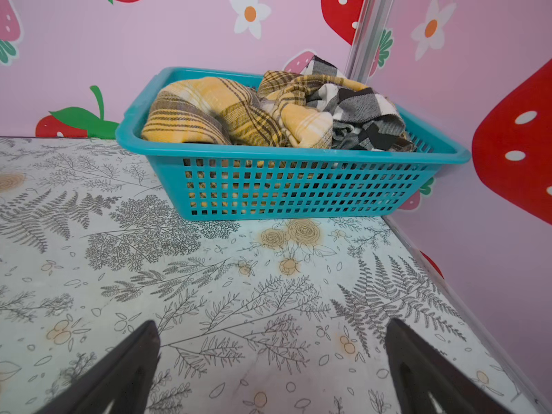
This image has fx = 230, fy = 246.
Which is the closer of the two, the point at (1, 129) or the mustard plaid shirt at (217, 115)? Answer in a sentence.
Between the point at (1, 129) and the mustard plaid shirt at (217, 115), the one more in the foreground is the mustard plaid shirt at (217, 115).

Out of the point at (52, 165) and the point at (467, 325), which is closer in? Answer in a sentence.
Of the point at (52, 165) and the point at (467, 325), the lower depth value goes to the point at (467, 325).

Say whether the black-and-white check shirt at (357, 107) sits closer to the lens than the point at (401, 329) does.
No

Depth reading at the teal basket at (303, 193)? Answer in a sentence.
From the look of it, the teal basket at (303, 193) is 26.2cm from the camera.

